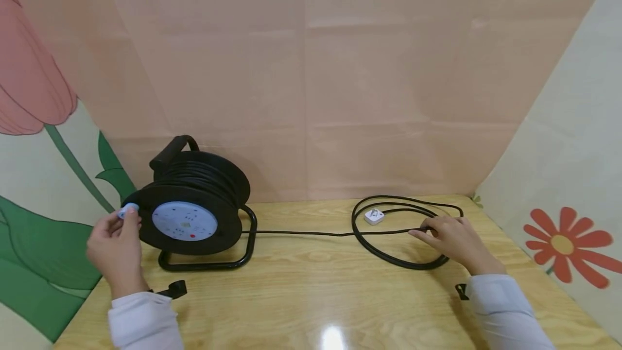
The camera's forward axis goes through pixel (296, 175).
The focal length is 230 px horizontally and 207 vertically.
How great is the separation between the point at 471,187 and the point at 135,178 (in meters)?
1.00

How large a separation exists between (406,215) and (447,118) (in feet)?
1.02

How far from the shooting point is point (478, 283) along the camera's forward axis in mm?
380

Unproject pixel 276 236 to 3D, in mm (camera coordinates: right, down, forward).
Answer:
(-54, 181, 619)

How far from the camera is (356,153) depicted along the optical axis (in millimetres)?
623

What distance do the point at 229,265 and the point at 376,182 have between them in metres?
0.48

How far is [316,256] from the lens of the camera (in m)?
0.56

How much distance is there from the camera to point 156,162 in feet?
1.26

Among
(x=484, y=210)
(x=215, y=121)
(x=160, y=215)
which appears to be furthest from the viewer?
(x=484, y=210)

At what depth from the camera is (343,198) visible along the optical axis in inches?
29.25

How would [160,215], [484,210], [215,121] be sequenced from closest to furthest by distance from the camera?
[160,215], [215,121], [484,210]

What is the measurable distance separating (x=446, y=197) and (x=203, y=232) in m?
0.71

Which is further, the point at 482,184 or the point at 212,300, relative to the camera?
the point at 482,184

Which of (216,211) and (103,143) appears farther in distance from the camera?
(103,143)

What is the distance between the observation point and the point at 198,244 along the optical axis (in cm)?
51.5

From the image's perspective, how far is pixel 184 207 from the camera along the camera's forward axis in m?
0.45

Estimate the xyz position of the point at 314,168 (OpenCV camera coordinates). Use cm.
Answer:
(5.2, -2.4, 65.8)

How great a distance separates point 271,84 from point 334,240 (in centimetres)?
44.2

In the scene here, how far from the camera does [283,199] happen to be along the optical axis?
739 millimetres

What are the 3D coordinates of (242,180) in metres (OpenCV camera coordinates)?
(-0.129, 0.012, 0.551)

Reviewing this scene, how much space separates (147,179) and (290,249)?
453 mm

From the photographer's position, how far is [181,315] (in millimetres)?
463

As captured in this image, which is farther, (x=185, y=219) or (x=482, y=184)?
(x=482, y=184)
